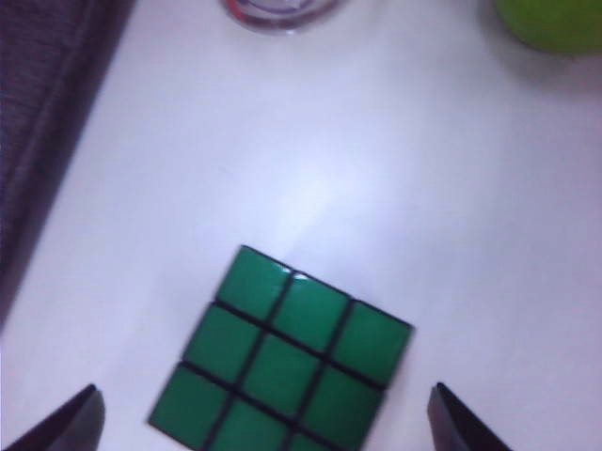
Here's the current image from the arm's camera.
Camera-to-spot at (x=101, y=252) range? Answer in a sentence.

From the viewpoint of this photo, the spot at (x=101, y=252) is 7.8 inches away.

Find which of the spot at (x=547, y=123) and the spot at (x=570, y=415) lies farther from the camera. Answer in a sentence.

Given the spot at (x=547, y=123) and the spot at (x=570, y=415), the farther one from the lens is the spot at (x=547, y=123).

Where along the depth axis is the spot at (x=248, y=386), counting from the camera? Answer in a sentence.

The spot at (x=248, y=386) sits 4.8 inches from the camera.

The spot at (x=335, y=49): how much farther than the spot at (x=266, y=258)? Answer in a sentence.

The spot at (x=335, y=49) is more remote from the camera than the spot at (x=266, y=258) by 3.1 inches.

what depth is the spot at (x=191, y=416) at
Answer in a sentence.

The spot at (x=191, y=416) lies at roughly 4.8 inches from the camera.

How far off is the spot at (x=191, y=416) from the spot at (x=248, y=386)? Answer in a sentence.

The direct distance between the spot at (x=248, y=386) and the spot at (x=191, y=416) works out to 0.7 inches.

